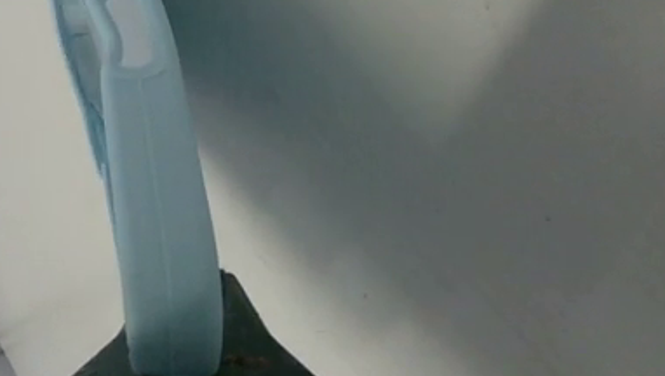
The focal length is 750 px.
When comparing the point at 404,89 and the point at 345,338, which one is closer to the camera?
the point at 404,89

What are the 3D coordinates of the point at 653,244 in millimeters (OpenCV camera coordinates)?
(41, 7, 104)

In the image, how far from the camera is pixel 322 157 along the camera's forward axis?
0.502 feet

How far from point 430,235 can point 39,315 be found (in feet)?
1.493

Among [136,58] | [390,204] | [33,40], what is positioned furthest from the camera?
[33,40]

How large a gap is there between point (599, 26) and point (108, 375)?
0.073m

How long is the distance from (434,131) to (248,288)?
100 millimetres

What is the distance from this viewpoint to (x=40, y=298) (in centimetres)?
49.0

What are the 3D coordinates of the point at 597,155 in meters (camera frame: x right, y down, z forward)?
(0.034, -0.004, 0.104)

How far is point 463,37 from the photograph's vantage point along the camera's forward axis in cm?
11.3

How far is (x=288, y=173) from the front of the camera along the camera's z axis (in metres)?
0.166

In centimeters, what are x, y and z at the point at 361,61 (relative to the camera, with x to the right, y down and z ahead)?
(0.4, -2.2, 13.1)

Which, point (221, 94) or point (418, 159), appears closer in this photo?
point (418, 159)

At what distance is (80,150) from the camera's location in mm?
286

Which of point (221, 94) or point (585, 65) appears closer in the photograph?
point (585, 65)

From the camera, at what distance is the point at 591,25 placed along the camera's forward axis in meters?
0.098

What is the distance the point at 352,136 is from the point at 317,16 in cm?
2.3

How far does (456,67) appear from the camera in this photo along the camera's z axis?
116 millimetres

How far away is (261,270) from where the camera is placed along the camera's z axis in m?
0.197

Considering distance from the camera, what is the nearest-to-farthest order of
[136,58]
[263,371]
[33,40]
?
1. [263,371]
2. [136,58]
3. [33,40]

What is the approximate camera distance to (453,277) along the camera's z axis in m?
0.137

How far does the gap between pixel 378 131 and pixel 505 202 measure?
27 mm

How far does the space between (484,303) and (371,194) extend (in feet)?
0.093
